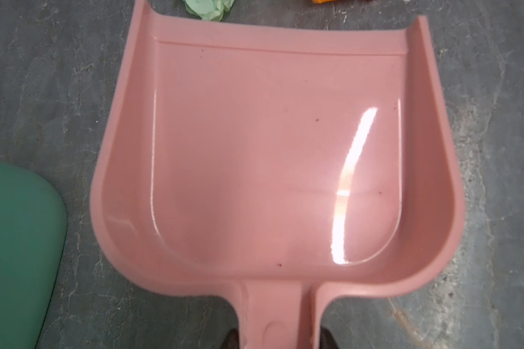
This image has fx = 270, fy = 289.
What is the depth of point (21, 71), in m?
0.274
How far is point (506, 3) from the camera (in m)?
0.196
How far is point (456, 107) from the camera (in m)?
0.188
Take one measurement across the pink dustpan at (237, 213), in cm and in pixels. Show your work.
Physical span ≈ 13.0 cm
Edge pixels: (90, 204), (462, 228)
Span in pixels = √((462 - 90)² + (228 - 204)²) = 373 px
